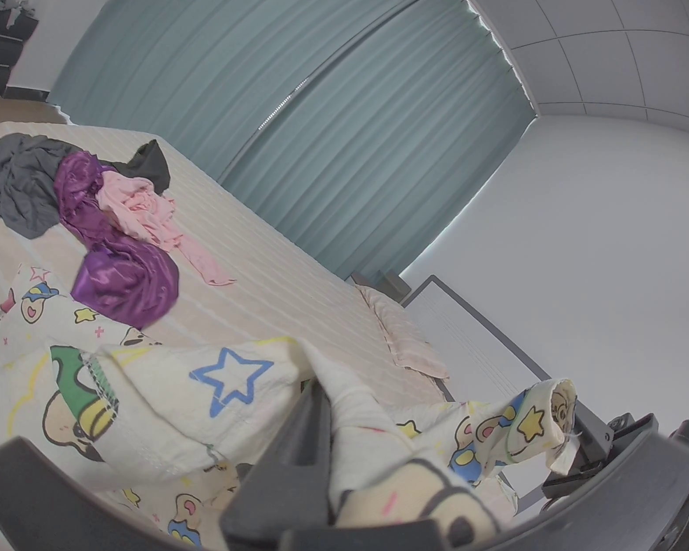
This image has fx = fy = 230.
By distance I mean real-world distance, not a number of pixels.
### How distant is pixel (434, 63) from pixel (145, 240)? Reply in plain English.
From pixel (145, 240) to pixel (434, 63) it is 201.1 cm.

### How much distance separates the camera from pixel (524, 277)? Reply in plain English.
Seen from the camera, pixel (524, 277) lies at a depth of 113.4 cm.

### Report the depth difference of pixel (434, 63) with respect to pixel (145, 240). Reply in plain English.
Along the viewing axis, pixel (434, 63) lies beyond pixel (145, 240) by 86.6 cm.

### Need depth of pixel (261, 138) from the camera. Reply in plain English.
The scene depth at pixel (261, 138) is 122.0 cm.

